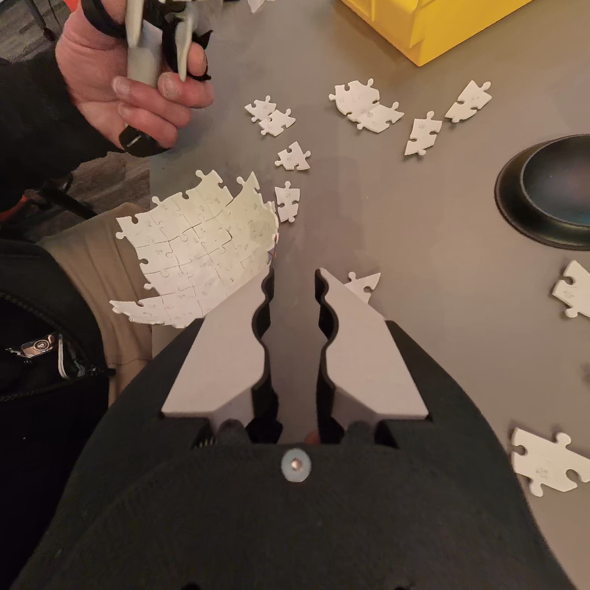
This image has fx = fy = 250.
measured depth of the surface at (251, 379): 7.1 cm
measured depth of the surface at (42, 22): 222.4 cm
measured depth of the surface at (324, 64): 28.1 cm
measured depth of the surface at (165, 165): 30.5 cm
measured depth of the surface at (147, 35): 20.8 cm
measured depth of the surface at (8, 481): 17.5 cm
